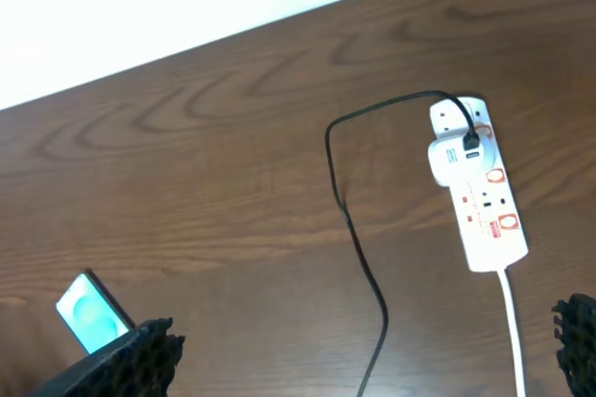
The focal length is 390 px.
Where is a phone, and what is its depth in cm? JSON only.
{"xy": [98, 322], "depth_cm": 54.7}
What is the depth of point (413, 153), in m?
0.496
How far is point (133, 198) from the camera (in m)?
0.586
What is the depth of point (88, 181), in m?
0.613
